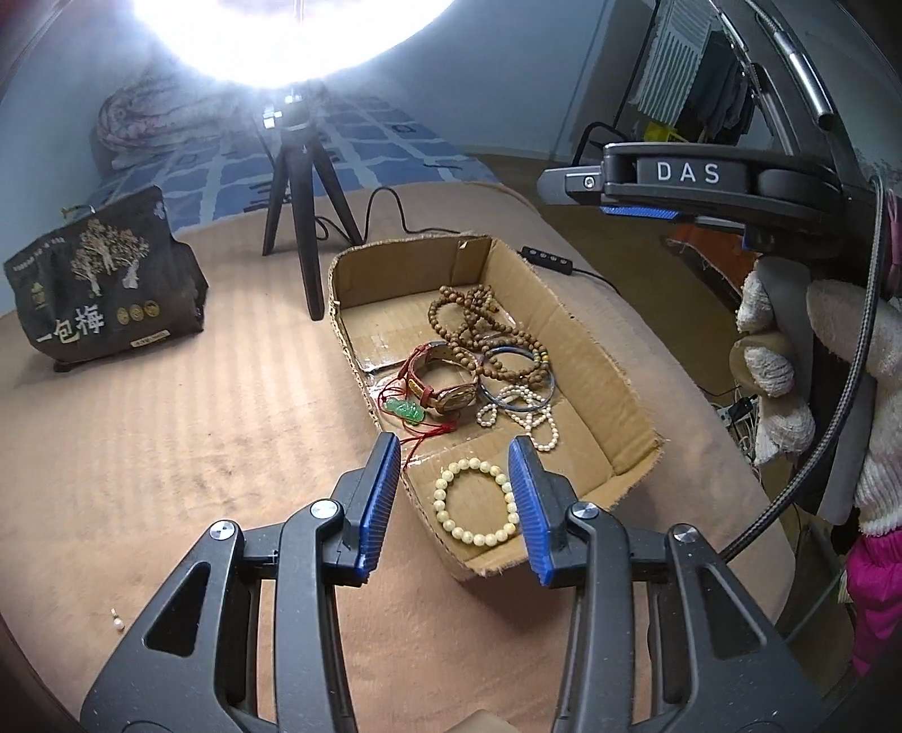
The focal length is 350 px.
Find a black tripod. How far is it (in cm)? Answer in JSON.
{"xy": [302, 151], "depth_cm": 23.8}
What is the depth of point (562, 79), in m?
1.404
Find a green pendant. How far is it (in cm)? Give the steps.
Location: (409, 410)
Endpoints: (387, 400), (424, 419)
Size in the image = sqrt((424 - 387)^2 + (419 - 400)^2) = 42 px
Actual size ≈ 3.2 cm
Depth = focal length * actual size / size in the image = 350 * 3.2 / 42 = 26.7 cm
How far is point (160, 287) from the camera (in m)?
0.216
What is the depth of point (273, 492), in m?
0.203
